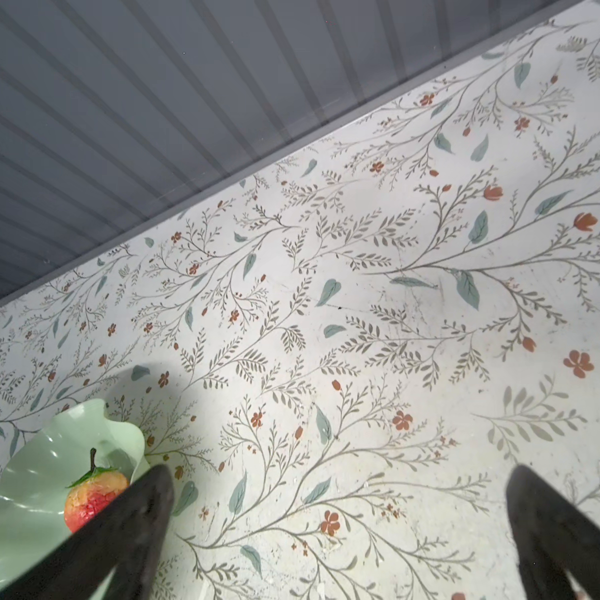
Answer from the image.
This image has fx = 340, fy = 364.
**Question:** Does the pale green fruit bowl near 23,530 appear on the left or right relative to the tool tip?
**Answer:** With the gripper as reference, the pale green fruit bowl near 23,530 sits to the left.

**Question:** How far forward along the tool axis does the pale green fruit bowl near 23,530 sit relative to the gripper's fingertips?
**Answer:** The fingertips would come level with the pale green fruit bowl near 23,530 after a forward move of 14.0 centimeters.

